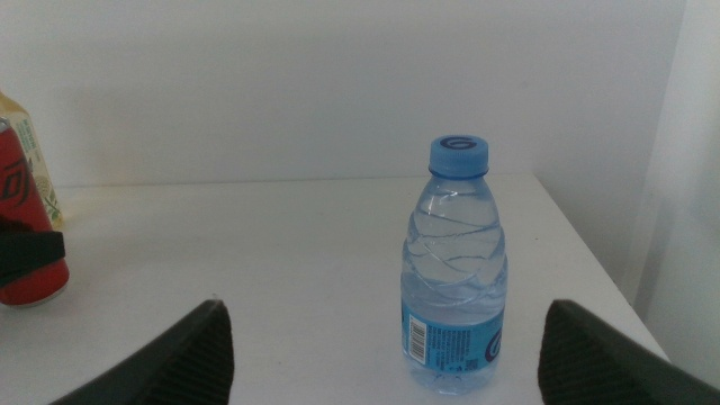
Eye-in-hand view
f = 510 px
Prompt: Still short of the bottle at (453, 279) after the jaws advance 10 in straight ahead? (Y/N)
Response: N

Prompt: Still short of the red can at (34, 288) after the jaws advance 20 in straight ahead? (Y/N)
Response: N

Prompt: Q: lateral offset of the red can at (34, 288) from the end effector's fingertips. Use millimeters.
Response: left: 278 mm

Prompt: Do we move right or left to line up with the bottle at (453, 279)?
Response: right

